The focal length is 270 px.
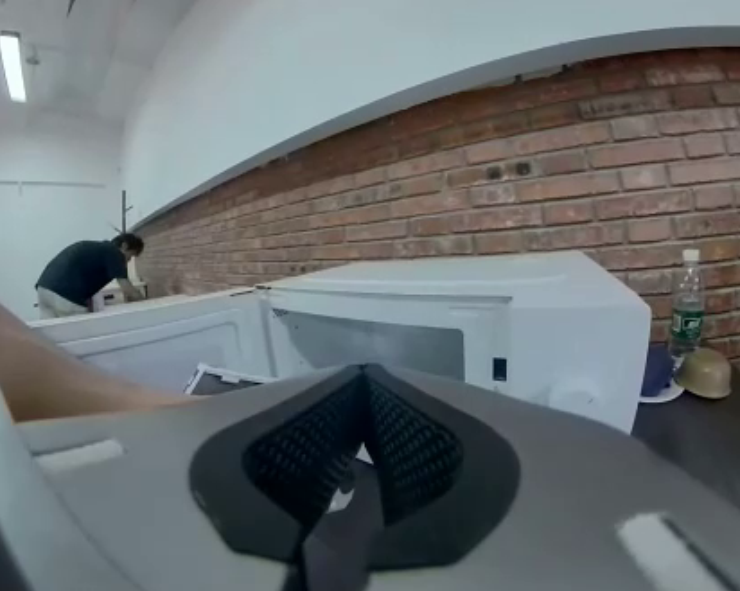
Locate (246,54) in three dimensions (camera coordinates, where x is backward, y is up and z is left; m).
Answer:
(-0.811, 1.005, 0.545)

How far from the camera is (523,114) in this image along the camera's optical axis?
0.500 metres

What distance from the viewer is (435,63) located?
46.4 cm

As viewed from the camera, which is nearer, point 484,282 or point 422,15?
point 484,282

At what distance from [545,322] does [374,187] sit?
718mm

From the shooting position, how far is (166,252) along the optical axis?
2132 mm

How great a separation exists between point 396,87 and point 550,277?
0.586 metres

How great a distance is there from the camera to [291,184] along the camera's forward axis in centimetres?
99.3

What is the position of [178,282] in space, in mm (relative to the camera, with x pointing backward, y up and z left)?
(-2014, 45, 1598)

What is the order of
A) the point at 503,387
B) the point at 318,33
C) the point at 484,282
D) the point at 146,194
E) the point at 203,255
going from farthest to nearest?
the point at 146,194 > the point at 203,255 > the point at 318,33 > the point at 484,282 > the point at 503,387

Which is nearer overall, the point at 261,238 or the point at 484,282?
the point at 484,282

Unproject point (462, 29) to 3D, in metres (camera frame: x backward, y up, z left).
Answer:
(-0.404, 0.579, -0.214)

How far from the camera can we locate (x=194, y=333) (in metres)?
0.322

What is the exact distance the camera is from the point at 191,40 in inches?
44.01

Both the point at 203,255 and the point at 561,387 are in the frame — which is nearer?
the point at 561,387

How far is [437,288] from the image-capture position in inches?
10.40

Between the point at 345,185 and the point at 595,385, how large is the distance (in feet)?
2.776

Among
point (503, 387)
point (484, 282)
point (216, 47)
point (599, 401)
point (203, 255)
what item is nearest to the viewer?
point (599, 401)

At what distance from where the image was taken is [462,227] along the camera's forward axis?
67.0cm

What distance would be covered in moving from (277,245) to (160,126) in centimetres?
169.5

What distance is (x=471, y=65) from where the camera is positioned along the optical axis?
42.6 cm

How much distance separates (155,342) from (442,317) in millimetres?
330

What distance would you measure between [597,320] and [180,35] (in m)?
2.807
